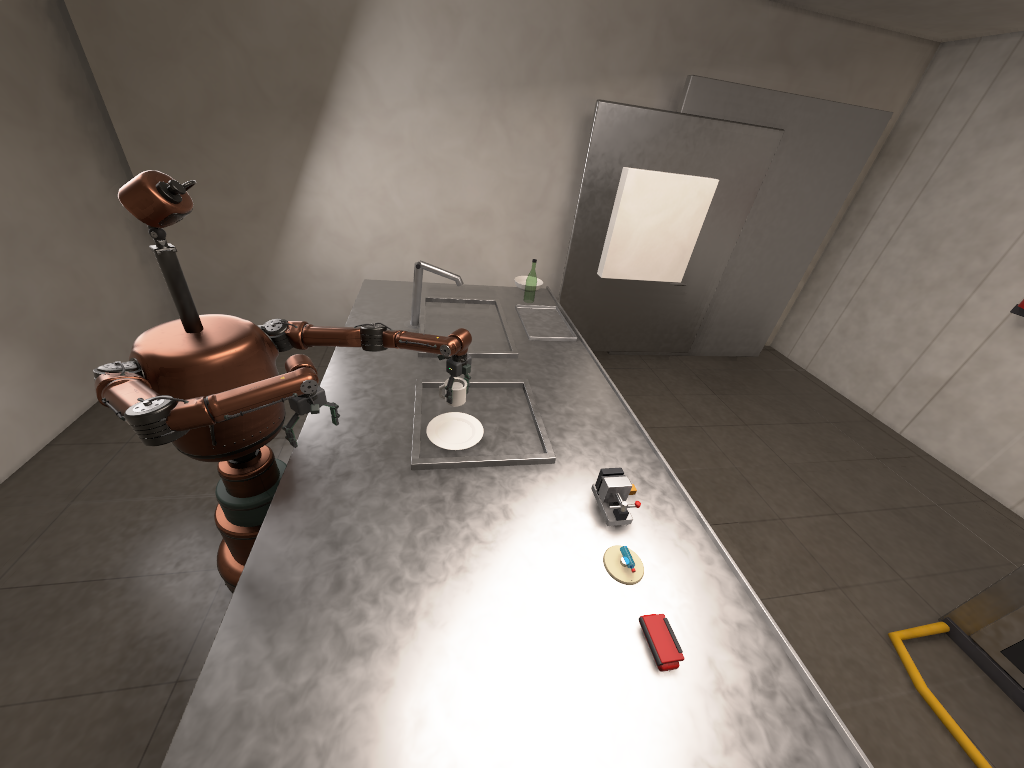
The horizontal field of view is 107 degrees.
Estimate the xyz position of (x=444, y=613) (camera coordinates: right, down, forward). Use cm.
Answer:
(-19.7, 67.0, 110.3)

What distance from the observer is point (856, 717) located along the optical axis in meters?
1.772

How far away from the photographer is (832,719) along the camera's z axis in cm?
99.0

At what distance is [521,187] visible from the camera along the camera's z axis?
357.9 cm

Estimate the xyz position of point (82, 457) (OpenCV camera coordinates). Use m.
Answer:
(-2.796, 0.478, 2.461)

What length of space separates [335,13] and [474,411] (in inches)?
122.83

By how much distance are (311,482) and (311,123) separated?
3.081m

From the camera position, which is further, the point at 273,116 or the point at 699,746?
the point at 273,116

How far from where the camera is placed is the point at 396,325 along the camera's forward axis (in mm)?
2547

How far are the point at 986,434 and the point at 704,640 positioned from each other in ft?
13.245

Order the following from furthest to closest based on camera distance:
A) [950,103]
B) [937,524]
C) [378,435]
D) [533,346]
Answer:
1. [950,103]
2. [937,524]
3. [533,346]
4. [378,435]

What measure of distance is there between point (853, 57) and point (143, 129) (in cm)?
603.6

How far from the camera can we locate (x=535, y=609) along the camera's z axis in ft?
3.745

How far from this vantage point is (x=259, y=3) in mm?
2631

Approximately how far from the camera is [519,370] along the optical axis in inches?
88.79

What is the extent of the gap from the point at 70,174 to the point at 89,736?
3442 millimetres

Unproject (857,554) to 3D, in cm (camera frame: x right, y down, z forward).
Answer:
(231.7, 114.3, 253.4)

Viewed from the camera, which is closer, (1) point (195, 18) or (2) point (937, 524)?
(1) point (195, 18)

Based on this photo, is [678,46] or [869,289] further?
[869,289]

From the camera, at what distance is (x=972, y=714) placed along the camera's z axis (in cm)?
183.7

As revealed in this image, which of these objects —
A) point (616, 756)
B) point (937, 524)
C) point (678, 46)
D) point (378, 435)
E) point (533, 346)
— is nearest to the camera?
point (616, 756)

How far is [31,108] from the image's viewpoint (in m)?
2.420

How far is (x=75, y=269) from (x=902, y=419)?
721.1 centimetres
